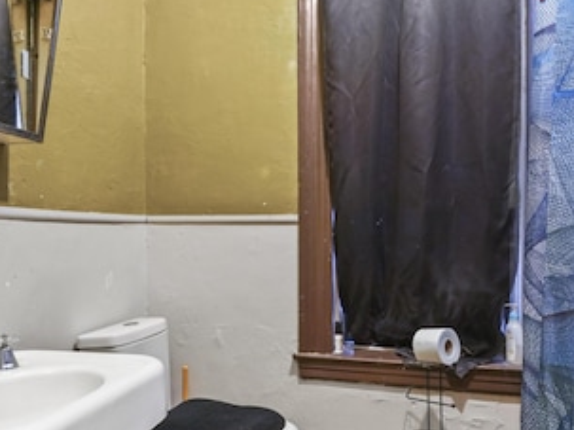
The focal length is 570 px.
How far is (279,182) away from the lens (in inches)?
82.6

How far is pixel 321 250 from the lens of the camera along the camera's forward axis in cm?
206

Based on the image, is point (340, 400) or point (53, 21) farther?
point (340, 400)

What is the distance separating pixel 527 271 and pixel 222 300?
3.43ft

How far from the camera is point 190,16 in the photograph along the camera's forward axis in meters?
2.18

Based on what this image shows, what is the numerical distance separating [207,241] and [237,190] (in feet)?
0.74

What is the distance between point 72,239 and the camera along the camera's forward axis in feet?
5.51

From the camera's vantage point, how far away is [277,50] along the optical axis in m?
2.11

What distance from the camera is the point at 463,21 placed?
6.39ft

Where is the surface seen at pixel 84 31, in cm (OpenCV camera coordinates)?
(-64, -57, 178)

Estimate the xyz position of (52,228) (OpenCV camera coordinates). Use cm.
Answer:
(-67, 4, 158)

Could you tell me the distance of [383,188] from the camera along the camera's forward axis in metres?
2.01

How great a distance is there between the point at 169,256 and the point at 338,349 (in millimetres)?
727

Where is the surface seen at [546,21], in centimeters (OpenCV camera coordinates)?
(72, -54, 169)

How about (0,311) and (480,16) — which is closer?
(0,311)

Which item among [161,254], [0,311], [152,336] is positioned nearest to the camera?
[0,311]

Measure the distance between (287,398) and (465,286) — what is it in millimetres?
753

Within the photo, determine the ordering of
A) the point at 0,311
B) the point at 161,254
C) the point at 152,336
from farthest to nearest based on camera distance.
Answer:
the point at 161,254
the point at 152,336
the point at 0,311

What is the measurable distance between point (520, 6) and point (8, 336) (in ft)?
5.99

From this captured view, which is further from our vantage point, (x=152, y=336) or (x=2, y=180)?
(x=152, y=336)

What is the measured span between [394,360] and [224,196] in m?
0.86

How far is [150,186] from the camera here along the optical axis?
218 centimetres

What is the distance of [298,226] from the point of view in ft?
6.81
